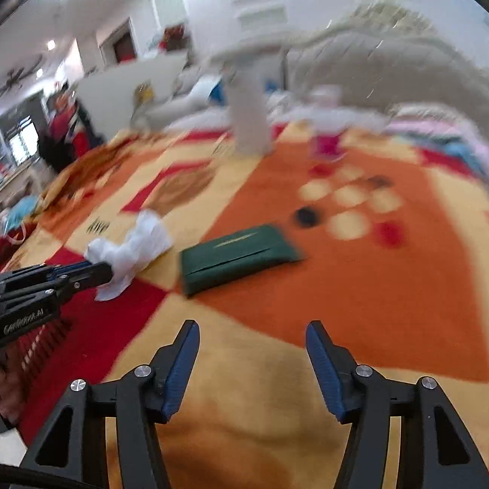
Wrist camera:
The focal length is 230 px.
[request] A person stands opposite the camera, facing it. Is 'reach right from the pouch' the right advice for getting the tissue?
[reply] yes
[request] If the tissue got shoved toward the pouch, would it move to the right from the camera's view?
[reply] yes
